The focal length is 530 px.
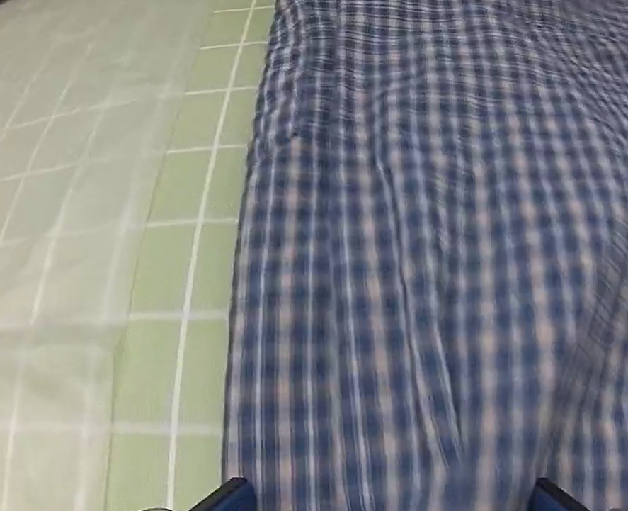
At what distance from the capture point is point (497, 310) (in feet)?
0.545

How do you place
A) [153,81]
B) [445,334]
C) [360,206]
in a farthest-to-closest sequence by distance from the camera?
[153,81] → [360,206] → [445,334]

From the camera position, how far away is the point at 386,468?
0.493 ft

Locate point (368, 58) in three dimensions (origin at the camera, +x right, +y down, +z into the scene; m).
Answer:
(0.024, -0.098, 0.246)

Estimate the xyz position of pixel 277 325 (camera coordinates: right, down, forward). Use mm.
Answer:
(-13, 25, 184)

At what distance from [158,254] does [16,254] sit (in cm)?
8.5

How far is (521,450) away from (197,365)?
0.408ft

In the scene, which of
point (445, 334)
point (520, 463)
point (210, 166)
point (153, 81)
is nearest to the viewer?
point (520, 463)

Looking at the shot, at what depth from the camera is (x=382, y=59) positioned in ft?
0.798

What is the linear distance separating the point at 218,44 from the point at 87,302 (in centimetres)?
18.6

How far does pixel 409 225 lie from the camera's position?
19.0 cm

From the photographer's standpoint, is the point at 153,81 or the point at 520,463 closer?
the point at 520,463

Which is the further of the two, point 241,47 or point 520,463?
point 241,47

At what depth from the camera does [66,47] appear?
344 mm

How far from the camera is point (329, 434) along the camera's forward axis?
16.3cm

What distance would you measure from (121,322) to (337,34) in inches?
6.91

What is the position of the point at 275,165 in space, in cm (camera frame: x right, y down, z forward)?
(-1.7, -3.8, 21.9)

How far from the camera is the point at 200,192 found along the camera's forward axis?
24.7cm

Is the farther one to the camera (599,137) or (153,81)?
(153,81)

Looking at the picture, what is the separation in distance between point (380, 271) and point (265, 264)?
4.3cm

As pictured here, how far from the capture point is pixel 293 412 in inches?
6.65

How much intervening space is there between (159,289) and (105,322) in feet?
0.092

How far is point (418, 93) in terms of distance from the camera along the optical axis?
22.5 cm
